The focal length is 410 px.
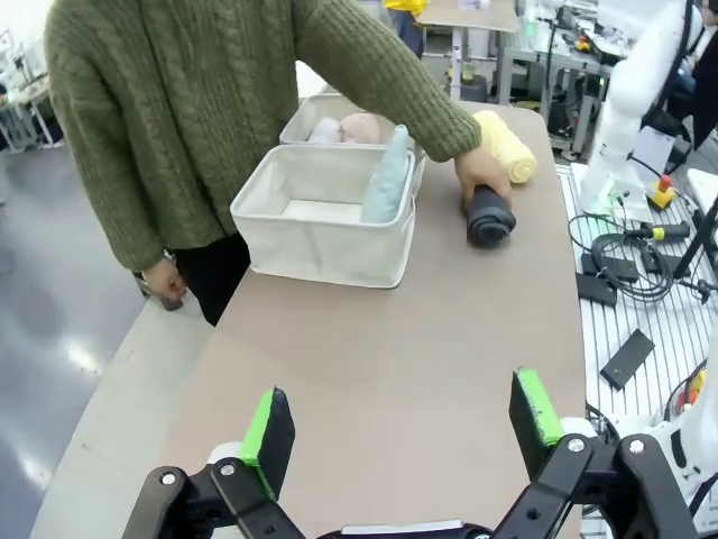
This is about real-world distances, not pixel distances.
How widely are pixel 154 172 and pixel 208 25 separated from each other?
266 millimetres

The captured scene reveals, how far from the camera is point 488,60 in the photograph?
3229 mm

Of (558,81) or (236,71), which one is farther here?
(558,81)

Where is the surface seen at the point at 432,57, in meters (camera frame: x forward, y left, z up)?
(3.647, -0.758, 2.171)

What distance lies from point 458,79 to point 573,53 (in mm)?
792

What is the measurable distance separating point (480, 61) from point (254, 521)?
383.6cm

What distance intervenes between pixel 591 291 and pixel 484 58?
322.1 cm

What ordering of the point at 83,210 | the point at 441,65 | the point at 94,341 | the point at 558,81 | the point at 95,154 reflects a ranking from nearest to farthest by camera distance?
the point at 95,154, the point at 94,341, the point at 83,210, the point at 558,81, the point at 441,65

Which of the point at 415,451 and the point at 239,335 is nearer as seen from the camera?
the point at 415,451

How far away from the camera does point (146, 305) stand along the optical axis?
1.85 m

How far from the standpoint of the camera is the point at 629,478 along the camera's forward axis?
73 millimetres

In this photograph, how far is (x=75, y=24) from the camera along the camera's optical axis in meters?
0.41

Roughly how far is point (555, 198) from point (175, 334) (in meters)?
1.62

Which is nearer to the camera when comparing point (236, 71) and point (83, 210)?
point (236, 71)

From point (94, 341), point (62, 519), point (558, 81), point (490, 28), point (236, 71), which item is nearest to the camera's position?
point (236, 71)

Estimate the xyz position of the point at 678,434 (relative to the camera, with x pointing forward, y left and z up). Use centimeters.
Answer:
(40.4, -44.3, -22.0)

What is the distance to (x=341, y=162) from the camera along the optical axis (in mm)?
762

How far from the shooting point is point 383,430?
52.3 centimetres

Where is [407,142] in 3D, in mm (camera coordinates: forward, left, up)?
(661, -86, 224)

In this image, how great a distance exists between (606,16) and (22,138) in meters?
6.12

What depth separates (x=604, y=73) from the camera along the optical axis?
76.80 inches

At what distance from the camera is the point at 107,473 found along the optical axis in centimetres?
127.9

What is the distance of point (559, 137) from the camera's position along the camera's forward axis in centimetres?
241.6
